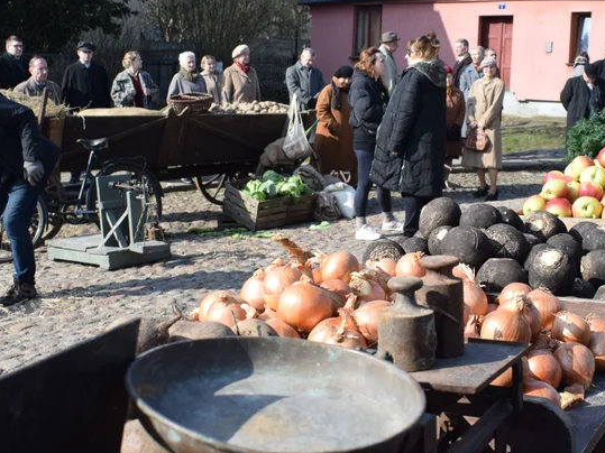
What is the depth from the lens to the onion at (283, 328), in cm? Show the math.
Opposite edges: (267, 319), (298, 339)
True size across the line of sight ≈ 12.2 cm
Size in pixels = sqrt((298 - 267)^2 + (339 - 319)^2) = 37 px
Focal length ≈ 950 px
Distance from the camera = focal length * true size / size in pixels = 950 * 12.2 / 37 = 313.2 cm
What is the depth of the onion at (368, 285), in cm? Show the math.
Opposite edges: (348, 283), (387, 299)
True size across the line of sight ≈ 15.1 cm
Size in pixels = sqrt((387 - 348)^2 + (299 - 283)^2) = 42 px
Distance from the camera = focal length * true size / size in pixels = 950 * 15.1 / 42 = 341.5 cm
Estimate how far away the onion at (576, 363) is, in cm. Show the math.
Opposite edges: (574, 342), (574, 384)
True size across the line of sight ≈ 14.5 cm
Size in pixels = 384 - 342 = 42 px
Distance from the camera = focal length * true size / size in pixels = 950 * 14.5 / 42 = 328.0 cm
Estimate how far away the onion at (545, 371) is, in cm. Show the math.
Opposite edges: (548, 349), (548, 384)
True size across the line of sight ≈ 11.8 cm
Size in pixels = 384 - 349 = 35 px
Distance from the camera = focal length * true size / size in pixels = 950 * 11.8 / 35 = 320.3 cm
